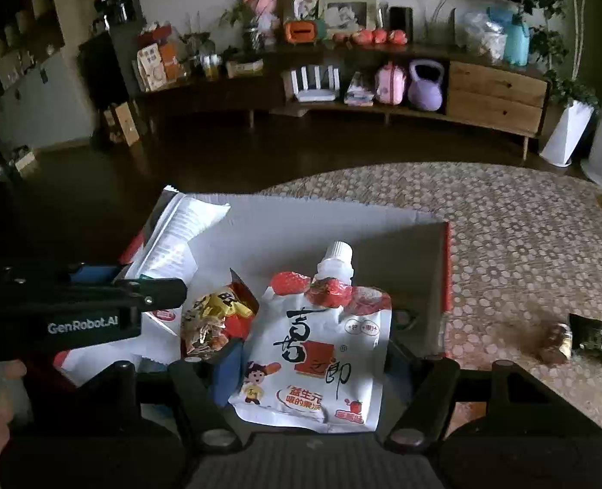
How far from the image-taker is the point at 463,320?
294mm

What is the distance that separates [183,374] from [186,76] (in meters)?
2.23

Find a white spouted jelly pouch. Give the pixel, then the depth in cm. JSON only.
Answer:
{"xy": [316, 344], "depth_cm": 13.0}

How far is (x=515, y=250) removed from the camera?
1.139 ft

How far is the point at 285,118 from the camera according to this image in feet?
6.16

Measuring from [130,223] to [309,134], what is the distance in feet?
3.40

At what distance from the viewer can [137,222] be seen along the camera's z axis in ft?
4.60

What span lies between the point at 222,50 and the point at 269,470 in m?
2.29

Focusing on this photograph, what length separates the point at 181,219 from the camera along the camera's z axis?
0.20m

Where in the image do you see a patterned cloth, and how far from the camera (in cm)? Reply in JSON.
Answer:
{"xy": [533, 244], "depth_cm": 34.9}

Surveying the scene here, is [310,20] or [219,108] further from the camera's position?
[219,108]

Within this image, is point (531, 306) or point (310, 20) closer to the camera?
point (531, 306)

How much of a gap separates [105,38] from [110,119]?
0.62 m

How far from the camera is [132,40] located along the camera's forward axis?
1.72 meters

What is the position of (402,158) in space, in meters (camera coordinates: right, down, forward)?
(0.473, -0.408, 1.432)

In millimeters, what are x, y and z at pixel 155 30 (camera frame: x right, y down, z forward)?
(-1012, -1489, 1706)

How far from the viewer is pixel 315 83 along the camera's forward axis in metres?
1.68

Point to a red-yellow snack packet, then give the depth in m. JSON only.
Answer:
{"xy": [212, 318], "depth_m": 0.261}

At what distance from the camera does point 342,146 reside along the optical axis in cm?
156.6

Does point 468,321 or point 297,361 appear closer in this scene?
point 297,361
